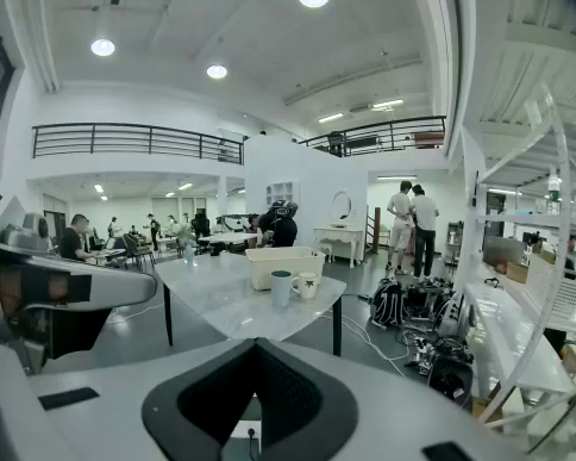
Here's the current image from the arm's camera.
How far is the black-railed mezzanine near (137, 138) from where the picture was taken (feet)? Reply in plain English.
It's roughly 11 feet from the lens.
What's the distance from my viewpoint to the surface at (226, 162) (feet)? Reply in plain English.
Around 17 feet.
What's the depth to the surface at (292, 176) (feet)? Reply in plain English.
That's 15 feet.
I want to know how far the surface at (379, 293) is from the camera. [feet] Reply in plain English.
About 6 feet.
